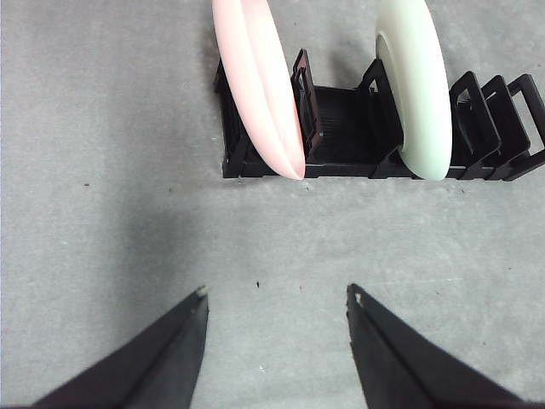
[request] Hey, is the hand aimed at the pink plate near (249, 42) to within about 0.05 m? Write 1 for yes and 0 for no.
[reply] 0
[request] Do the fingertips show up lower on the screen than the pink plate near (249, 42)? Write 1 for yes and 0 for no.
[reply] 1.
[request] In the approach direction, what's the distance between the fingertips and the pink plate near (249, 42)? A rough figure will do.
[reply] I'd say 0.18 m.
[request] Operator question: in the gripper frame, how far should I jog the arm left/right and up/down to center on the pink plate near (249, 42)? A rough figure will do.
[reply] The gripper should go 0.02 m left and 0.08 m up.
